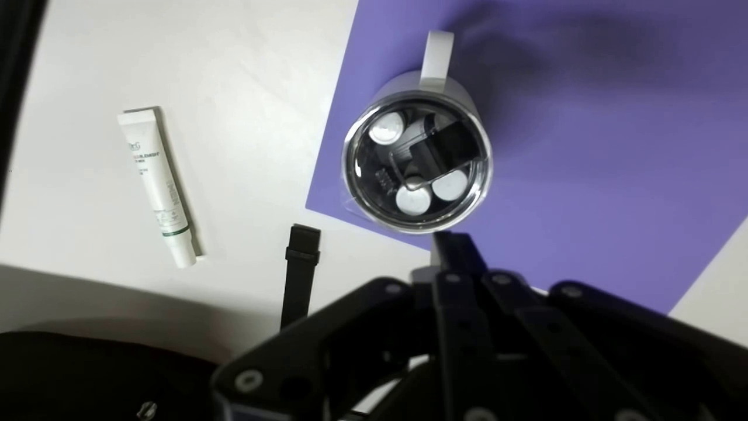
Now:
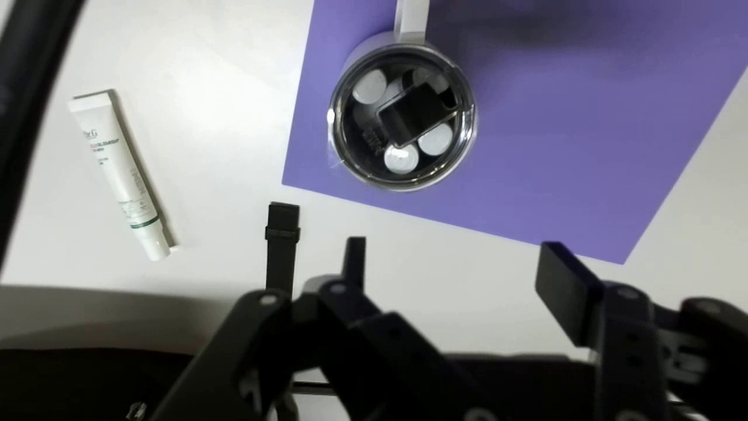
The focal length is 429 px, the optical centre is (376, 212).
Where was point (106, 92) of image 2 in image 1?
[152, 109]
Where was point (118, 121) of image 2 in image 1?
[160, 136]
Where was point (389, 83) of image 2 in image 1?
[409, 125]
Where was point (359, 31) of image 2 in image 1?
[390, 68]
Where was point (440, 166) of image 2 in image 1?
[449, 213]
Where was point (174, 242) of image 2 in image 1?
[201, 252]
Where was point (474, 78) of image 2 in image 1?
[502, 120]
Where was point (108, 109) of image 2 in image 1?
[153, 124]
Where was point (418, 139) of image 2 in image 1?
[432, 183]
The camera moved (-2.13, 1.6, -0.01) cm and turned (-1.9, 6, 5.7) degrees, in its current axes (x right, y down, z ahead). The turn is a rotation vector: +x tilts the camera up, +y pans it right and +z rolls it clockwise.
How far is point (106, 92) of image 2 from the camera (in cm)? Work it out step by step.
Same point in image 1: (152, 109)
Lens distortion: small
With the camera's turn undone = (152, 109) rotated by (1.9, -6, -5.7) degrees = (78, 113)
Shift in x = 78 - 106 = -28 px
Pixels from centre = 78 - 376 = -298 px
Depth = (focal length * move right - pixels from centre * move ahead) / shift = (429 * (-2.13) - (-298) * (-0.01)) / (-28) = (-913.77 - 2.98) / (-28) = -916.75 / (-28) = 32.7 cm
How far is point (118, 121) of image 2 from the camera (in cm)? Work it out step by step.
Same point in image 1: (160, 136)
Lens distortion: small
With the camera's turn undone = (160, 136) rotated by (1.9, -6, -5.7) degrees = (91, 142)
Shift in x = 91 - 118 = -27 px
Pixels from centre = 91 - 376 = -285 px
Depth = (focal length * move right - pixels from centre * move ahead) / shift = (429 * (-2.13) - (-285) * (-0.01)) / (-27) = (-913.77 - 2.85) / (-27) = -916.62 / (-27) = 33.9 cm
